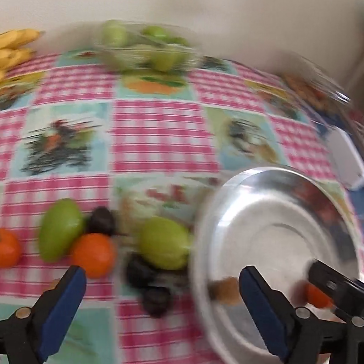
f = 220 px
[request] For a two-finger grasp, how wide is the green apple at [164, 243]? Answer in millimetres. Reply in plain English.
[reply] The green apple at [164, 243] is approximately 42 millimetres in width.
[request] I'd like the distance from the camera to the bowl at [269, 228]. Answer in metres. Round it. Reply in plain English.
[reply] The bowl at [269, 228] is at a depth of 0.22 metres.
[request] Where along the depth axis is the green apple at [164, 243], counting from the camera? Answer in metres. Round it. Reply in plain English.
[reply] The estimated depth of the green apple at [164, 243] from the camera is 0.16 metres.
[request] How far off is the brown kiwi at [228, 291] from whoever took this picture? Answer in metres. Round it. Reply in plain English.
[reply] The estimated depth of the brown kiwi at [228, 291] from the camera is 0.17 metres.
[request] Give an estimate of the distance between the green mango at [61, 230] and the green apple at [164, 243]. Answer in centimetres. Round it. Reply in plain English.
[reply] Between the green mango at [61, 230] and the green apple at [164, 243], the distance is 8 centimetres.
